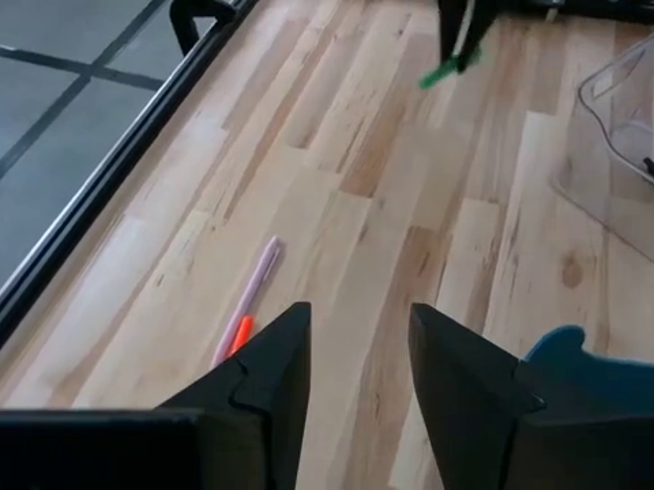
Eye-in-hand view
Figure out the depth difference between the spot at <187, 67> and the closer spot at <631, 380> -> 0.300 m
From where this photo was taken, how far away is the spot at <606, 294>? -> 0.388 m
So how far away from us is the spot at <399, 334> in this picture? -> 0.378 m
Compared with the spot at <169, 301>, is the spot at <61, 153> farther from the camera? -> yes
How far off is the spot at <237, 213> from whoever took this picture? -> 0.462 m
